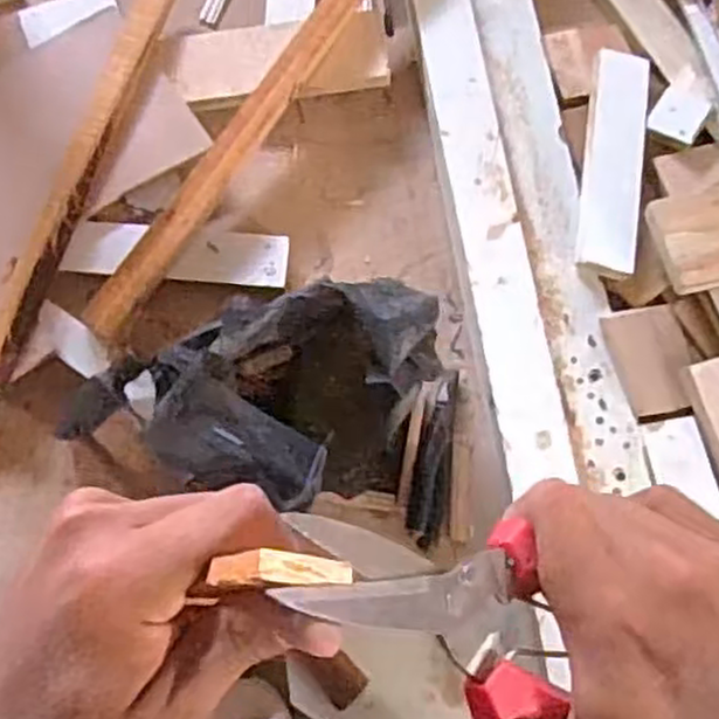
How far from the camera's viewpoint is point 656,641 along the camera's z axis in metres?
0.28

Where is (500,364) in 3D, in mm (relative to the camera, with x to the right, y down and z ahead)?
(113, 3, 708)

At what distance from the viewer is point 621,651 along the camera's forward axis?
279 millimetres

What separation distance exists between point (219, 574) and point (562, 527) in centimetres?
11.7

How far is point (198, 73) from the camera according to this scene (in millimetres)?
787

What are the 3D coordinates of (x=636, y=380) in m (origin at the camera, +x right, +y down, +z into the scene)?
(0.225, 0.017, 0.723)

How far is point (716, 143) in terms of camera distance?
79.7 centimetres

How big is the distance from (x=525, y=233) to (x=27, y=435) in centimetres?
44.6

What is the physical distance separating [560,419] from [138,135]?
42.7cm

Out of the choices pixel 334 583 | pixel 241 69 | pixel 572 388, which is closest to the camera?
pixel 334 583

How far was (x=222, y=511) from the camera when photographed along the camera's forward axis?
0.26 m

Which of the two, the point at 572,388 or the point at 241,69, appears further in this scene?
the point at 241,69

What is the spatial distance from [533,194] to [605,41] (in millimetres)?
184

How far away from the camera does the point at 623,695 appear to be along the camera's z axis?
0.909 ft

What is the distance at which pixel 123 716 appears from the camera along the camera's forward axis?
251mm

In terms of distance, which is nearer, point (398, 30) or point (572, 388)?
point (572, 388)

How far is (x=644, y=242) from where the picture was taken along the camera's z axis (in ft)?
2.45

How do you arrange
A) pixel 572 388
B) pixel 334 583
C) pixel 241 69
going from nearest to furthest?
pixel 334 583
pixel 572 388
pixel 241 69

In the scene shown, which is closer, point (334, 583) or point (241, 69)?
point (334, 583)

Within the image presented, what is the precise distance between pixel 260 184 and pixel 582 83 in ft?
1.05

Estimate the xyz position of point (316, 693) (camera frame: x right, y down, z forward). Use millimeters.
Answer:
(-32, 245, 655)

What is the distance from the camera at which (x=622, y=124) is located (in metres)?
0.78

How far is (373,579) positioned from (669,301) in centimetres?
56.9
